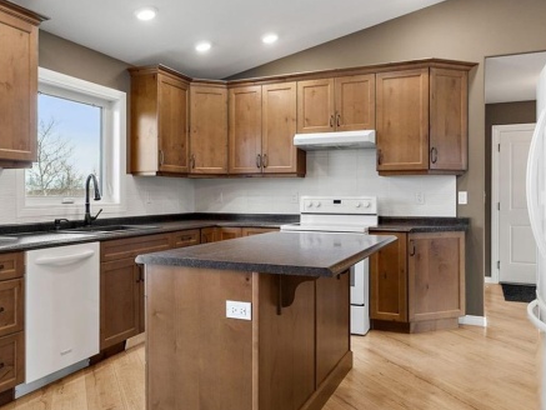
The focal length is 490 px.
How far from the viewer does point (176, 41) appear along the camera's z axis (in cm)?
441

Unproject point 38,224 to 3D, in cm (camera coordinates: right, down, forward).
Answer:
(-177, 14, 354)

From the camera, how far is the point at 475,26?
4.57 meters

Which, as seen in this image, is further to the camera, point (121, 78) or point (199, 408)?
point (121, 78)

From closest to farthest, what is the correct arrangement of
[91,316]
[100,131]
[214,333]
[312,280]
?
[214,333] → [312,280] → [91,316] → [100,131]

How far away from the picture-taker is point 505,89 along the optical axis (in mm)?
6055

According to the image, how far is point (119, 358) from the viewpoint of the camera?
11.6ft

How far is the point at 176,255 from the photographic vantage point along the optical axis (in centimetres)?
213

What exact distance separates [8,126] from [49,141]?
3.08ft

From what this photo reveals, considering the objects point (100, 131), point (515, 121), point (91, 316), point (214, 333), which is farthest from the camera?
point (515, 121)

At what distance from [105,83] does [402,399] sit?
3.44 m

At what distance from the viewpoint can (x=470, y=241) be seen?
4650mm

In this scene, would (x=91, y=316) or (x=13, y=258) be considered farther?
(x=91, y=316)

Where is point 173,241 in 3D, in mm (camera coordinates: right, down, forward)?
(-881, 316, 4213)

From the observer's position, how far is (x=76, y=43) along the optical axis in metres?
3.92

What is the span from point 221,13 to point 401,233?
241cm

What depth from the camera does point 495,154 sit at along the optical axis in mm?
6635

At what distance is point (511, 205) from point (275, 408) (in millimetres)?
5426

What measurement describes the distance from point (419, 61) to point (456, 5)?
0.71 meters

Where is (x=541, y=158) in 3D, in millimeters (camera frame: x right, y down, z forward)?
(1211, -218, 2351)

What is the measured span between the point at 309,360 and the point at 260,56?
352 centimetres

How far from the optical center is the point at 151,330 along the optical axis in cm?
221

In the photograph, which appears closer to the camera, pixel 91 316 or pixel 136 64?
pixel 91 316
